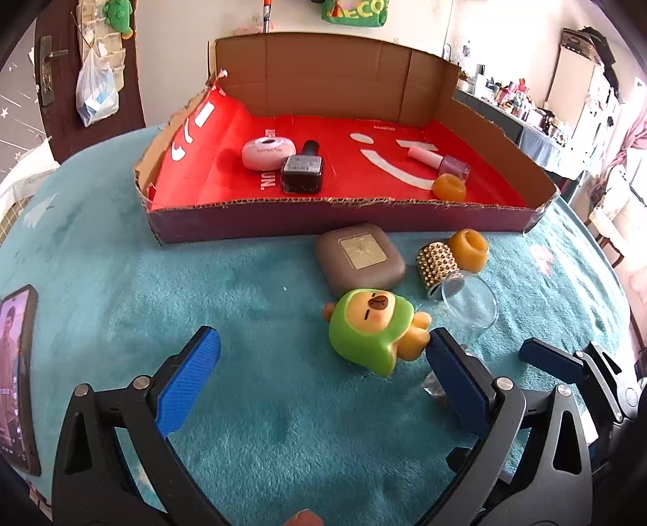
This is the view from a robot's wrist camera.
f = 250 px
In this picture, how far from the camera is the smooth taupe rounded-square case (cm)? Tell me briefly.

Close to 14.5 centimeters.

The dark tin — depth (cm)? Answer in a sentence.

I can't tell, because I don't see any dark tin.

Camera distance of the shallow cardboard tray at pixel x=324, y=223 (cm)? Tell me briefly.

Roughly 16.1 centimeters from the viewpoint.

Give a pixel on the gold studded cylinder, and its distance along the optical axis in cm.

x=437, y=261, 14.6 centimeters

